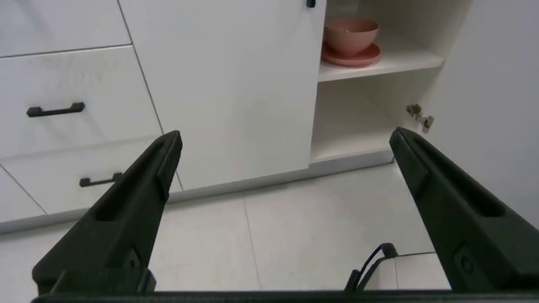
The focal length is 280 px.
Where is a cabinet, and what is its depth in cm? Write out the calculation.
Location: (228, 85)
Edges: (152, 95), (315, 95)
Span in pixels = 315 − 152 = 163 px
Actual span ≈ 37.8 cm
Distance = focal length × actual span / span in pixels = 280 × 37.8 / 163 = 64.9 cm
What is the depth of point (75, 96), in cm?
55.2
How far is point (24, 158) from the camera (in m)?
0.623
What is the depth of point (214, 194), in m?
0.888
